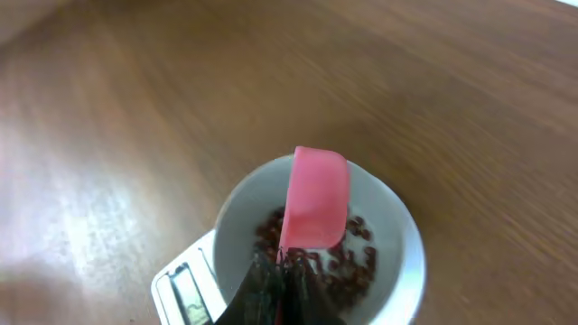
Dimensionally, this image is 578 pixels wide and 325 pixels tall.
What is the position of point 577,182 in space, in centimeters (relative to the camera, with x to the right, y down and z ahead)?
(23.3, 1.6, 23.3)

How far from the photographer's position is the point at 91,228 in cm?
34.0

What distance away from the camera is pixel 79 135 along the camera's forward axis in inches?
16.95

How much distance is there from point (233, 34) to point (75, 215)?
32.9 centimetres

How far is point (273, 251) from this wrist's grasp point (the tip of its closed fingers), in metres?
0.128

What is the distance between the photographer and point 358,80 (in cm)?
34.1

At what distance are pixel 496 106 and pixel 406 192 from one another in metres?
0.126

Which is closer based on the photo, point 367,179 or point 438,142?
point 367,179

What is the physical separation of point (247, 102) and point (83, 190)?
0.239 meters

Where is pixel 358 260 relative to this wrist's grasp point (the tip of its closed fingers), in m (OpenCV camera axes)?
(0.050, 0.034, 0.111)

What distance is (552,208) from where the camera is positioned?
0.229m

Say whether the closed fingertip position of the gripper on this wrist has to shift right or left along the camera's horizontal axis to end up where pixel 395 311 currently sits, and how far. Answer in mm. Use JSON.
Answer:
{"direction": "right", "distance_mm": 71}

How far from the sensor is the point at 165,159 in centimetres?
36.1

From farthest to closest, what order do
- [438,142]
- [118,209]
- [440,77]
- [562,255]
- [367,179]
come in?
[118,209]
[440,77]
[438,142]
[562,255]
[367,179]

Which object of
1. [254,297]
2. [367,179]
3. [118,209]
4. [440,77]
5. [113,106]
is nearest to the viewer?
[254,297]

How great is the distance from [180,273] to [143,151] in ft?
0.612

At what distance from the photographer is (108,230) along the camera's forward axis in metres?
0.332

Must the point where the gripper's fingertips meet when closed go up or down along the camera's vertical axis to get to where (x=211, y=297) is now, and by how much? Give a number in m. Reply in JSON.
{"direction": "down", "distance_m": 0.078}

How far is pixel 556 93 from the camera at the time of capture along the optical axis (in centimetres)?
27.2

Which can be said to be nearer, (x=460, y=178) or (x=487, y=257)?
(x=487, y=257)

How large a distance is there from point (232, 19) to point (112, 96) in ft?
0.740

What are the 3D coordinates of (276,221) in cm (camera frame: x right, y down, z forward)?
(-0.8, 4.7, 23.1)

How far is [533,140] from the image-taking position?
0.845 ft

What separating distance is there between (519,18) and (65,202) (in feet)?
1.922

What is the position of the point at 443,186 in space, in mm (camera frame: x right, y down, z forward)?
(139, 21, 258)

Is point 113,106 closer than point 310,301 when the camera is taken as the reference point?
No

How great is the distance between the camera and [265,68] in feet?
1.291
